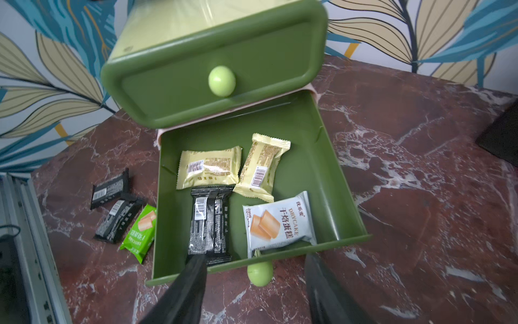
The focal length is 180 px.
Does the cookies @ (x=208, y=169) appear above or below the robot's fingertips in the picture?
Above.
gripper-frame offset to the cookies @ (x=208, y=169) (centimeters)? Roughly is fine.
Left: 6 cm, then down: 3 cm, then forward: 14 cm.
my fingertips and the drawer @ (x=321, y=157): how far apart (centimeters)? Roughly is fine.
About 17 cm.
